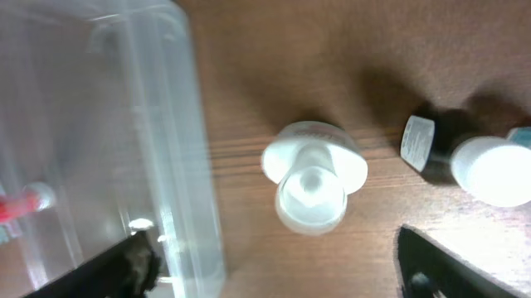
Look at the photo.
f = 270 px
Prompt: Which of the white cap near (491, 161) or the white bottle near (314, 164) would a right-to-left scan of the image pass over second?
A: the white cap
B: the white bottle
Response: B

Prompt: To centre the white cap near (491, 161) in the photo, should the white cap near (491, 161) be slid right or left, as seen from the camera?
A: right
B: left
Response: B

